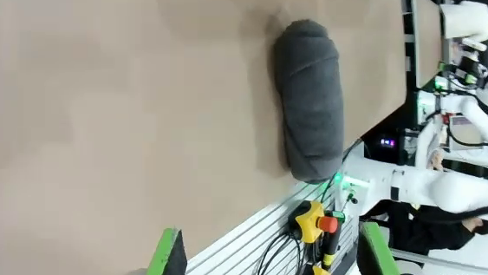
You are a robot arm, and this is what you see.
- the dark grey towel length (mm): 202
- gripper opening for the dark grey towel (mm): 75
